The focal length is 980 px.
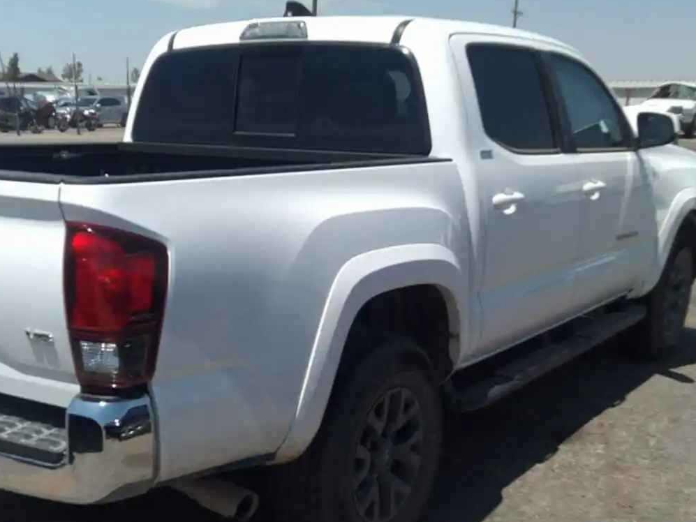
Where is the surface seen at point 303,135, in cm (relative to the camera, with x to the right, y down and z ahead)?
(-21, -58, 460)

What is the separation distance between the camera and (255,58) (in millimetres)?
4795

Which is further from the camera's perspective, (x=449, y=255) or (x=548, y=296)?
(x=548, y=296)

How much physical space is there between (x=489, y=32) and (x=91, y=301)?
9.16 ft

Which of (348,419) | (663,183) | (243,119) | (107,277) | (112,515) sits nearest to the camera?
(107,277)

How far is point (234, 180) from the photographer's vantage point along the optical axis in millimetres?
2952

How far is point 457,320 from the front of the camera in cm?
401

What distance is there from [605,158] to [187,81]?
90.1 inches

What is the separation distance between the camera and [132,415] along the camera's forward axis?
8.55ft

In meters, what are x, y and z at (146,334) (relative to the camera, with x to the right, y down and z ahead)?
(-0.55, 0.20, 2.64)

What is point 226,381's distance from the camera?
114 inches

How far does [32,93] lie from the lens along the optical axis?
5002 cm

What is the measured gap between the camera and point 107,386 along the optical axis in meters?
2.62

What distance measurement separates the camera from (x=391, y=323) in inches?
154

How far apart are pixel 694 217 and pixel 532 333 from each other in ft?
8.73

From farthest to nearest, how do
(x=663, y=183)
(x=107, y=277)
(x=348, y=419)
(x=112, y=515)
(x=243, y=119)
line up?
1. (x=663, y=183)
2. (x=243, y=119)
3. (x=112, y=515)
4. (x=348, y=419)
5. (x=107, y=277)

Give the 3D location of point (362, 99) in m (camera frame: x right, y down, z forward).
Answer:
(0.06, -0.71, 4.44)

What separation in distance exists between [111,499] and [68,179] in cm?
90

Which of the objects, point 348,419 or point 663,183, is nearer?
point 348,419

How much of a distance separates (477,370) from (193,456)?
7.59ft

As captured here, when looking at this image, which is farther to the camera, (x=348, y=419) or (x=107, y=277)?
(x=348, y=419)

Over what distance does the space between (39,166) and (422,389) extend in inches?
97.1

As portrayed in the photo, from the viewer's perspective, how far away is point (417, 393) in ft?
12.6
